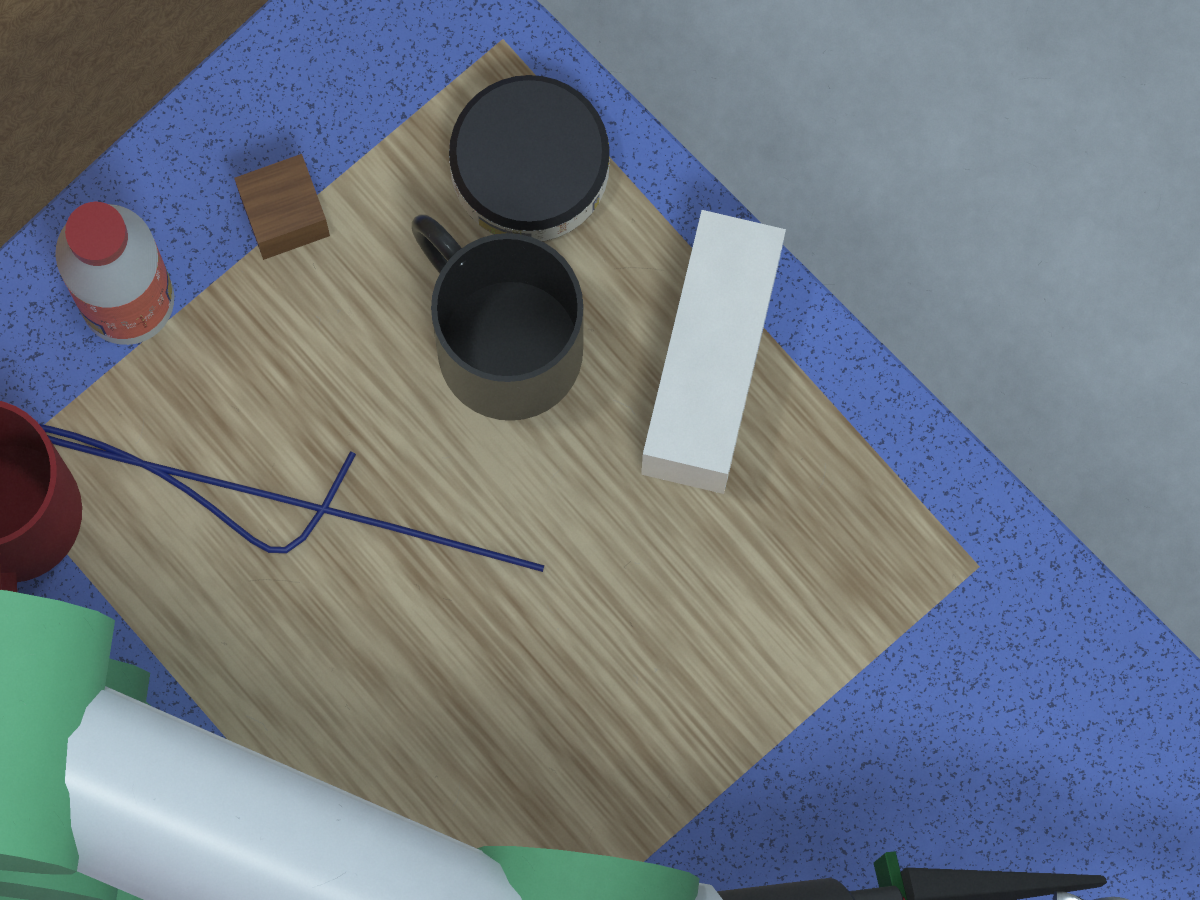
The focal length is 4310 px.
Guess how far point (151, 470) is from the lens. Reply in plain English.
Seen from the camera, point (151, 470) lies at a depth of 2.28 metres.
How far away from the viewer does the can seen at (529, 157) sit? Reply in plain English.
In camera coordinates, the can seen at (529, 157) has a depth of 2.28 metres.
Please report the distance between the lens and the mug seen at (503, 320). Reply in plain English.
The camera is separated from the mug seen at (503, 320) by 2.29 metres.
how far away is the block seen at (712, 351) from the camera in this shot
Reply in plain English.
The camera sees the block seen at (712, 351) at a depth of 2.24 metres.
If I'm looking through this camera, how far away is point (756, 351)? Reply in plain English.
Point (756, 351) sits 2.24 metres from the camera.
